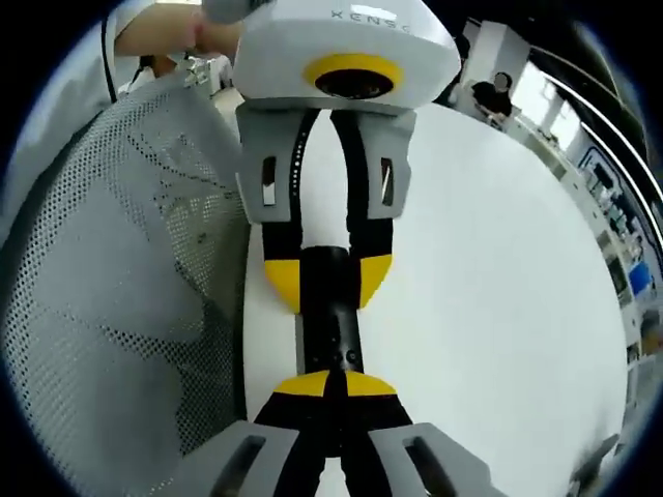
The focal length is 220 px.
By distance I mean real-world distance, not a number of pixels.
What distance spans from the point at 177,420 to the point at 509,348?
0.965 feet

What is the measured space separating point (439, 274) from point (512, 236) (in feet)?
0.57

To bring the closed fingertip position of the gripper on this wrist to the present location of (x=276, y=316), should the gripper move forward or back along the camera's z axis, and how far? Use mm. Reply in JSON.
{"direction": "forward", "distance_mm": 27}

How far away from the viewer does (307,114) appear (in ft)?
0.29

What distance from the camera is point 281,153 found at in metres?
0.10

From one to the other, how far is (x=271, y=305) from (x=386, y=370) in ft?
0.32

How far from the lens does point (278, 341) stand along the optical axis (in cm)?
14.6

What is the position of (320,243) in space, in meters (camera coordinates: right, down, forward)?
(-0.011, -0.018, 0.191)

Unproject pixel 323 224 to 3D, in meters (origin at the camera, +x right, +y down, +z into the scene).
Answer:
(-0.009, -0.037, 0.203)

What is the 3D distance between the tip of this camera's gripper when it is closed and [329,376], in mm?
29

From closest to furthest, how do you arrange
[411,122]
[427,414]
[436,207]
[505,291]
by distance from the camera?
[411,122], [427,414], [505,291], [436,207]

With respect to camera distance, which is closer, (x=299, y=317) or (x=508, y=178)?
(x=299, y=317)

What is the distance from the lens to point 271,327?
0.15 metres

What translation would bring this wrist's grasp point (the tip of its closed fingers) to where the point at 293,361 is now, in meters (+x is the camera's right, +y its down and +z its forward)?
(-0.039, 0.013, 0.012)

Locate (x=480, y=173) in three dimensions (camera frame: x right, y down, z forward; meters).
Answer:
(0.273, -0.169, 0.313)

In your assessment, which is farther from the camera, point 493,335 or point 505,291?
point 505,291

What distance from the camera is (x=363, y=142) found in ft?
0.34

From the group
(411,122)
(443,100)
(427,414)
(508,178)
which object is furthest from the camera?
(443,100)

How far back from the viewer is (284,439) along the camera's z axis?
49mm

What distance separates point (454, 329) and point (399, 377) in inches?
2.60

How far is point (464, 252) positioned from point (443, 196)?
0.291ft

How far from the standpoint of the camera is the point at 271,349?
142 millimetres

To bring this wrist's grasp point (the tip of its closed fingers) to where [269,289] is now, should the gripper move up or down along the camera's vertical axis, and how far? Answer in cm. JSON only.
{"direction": "up", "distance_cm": 3.5}

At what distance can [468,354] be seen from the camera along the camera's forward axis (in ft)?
0.50

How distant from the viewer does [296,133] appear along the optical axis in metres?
0.09

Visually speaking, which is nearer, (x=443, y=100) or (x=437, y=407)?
(x=437, y=407)

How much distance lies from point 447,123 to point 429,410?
2.044 ft
